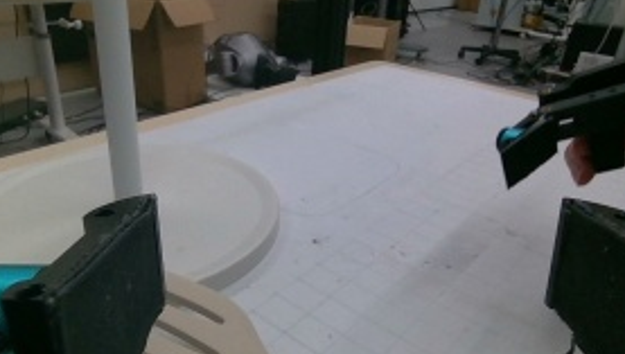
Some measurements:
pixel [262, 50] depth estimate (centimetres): 268.2
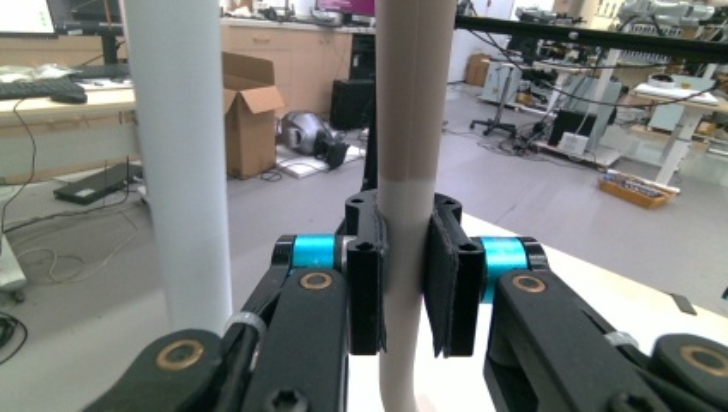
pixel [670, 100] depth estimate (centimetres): 259.5
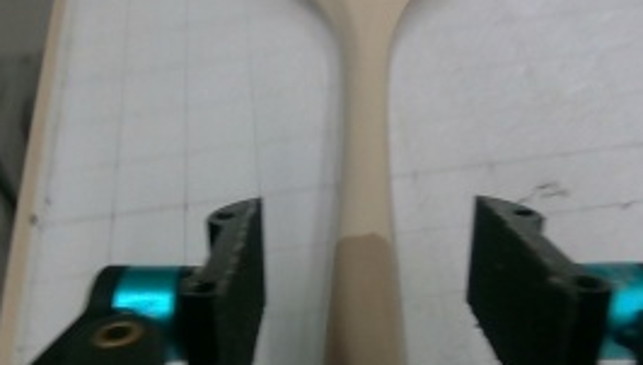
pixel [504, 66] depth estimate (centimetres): 18.6
